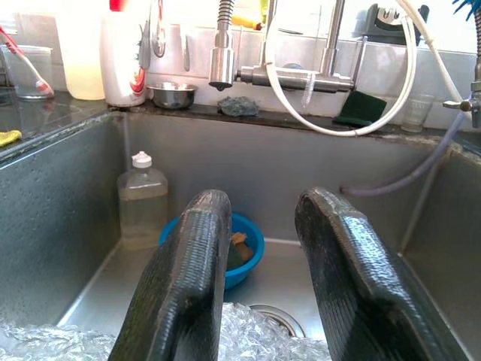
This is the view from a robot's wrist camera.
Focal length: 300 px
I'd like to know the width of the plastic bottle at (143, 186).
0.077 meters

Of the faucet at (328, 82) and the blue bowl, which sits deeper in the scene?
the blue bowl

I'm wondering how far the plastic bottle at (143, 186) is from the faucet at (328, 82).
0.334 meters

